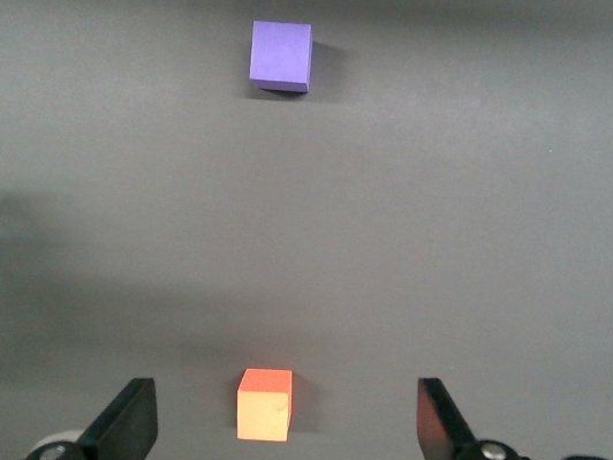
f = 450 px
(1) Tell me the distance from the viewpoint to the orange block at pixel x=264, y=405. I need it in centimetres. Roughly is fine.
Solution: approx. 52cm
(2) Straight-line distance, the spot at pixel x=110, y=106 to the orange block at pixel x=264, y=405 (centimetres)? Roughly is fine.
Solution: approx. 41cm
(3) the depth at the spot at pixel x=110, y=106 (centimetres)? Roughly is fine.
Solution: approx. 55cm
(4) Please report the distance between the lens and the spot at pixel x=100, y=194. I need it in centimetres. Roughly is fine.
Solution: approx. 56cm
